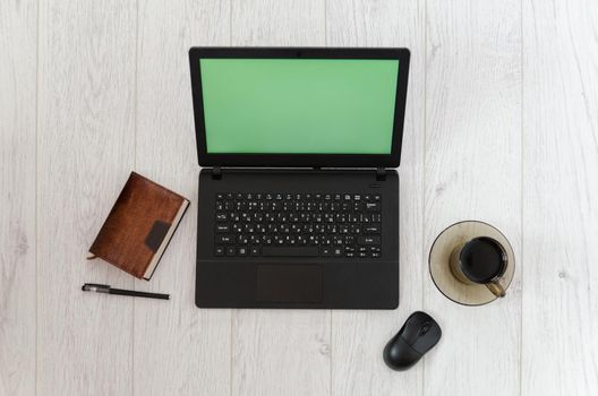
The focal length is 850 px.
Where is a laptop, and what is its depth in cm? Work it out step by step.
Pixel: (298, 177)
Edge pixels: (298, 48), (298, 306)
Apparent span = 306 - 48 = 258 px
Physical span ≈ 41.8 cm
Depth = focal length × physical span / apparent span = 850 × 41.8 / 258 = 137.7 cm
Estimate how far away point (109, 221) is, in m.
1.396
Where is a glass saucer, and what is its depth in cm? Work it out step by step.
Pixel: (444, 265)
Edge pixels: (460, 303), (470, 221)
Apparent span = √((470 - 460)² + (303 - 221)²) = 83 px
Physical span ≈ 13.6 cm
Depth = focal length × physical span / apparent span = 850 × 13.6 / 83 = 139.3 cm
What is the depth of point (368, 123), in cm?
134.1
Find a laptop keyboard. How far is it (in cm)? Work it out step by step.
Pixel: (298, 224)
Edge pixels: (215, 224), (381, 225)
Apparent span = √((381 - 215)² + (225 - 224)²) = 166 px
Physical span ≈ 26.8 cm
Depth = focal length × physical span / apparent span = 850 × 26.8 / 166 = 137.2 cm
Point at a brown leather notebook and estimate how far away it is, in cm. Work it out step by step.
Pixel: (139, 226)
Edge pixels: (117, 266), (162, 187)
Apparent span = √((162 - 117)² + (266 - 187)²) = 91 px
Physical span ≈ 14.9 cm
Depth = focal length × physical span / apparent span = 850 × 14.9 / 91 = 139.2 cm
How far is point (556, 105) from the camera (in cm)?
142.4
